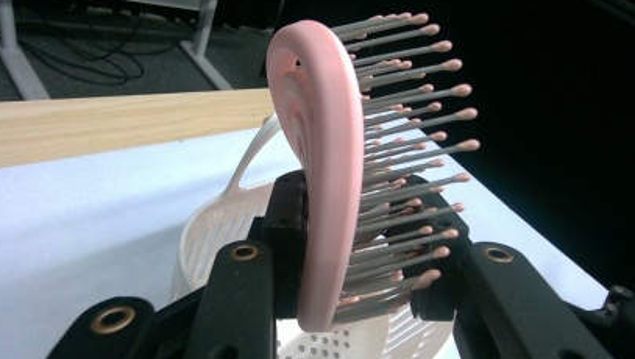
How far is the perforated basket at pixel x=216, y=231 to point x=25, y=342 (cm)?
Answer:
about 11.3 cm
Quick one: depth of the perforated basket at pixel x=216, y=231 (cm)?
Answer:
about 16.2 cm
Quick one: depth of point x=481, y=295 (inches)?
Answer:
about 2.5 in
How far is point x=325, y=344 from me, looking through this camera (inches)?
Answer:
about 8.8 in
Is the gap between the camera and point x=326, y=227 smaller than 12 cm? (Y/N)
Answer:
Y
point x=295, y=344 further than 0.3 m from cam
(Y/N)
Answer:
N
